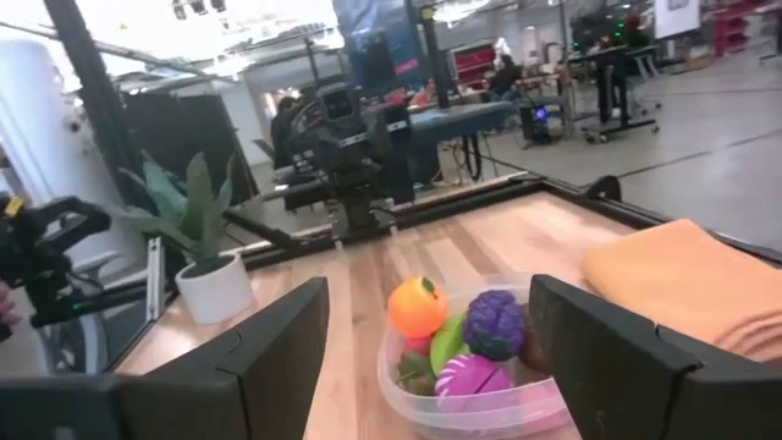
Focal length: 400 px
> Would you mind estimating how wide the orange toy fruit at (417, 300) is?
Edge to edge, the orange toy fruit at (417, 300) spans 0.054 meters.
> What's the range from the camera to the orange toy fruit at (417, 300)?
From the viewpoint of this photo, the orange toy fruit at (417, 300) is 0.349 meters away.
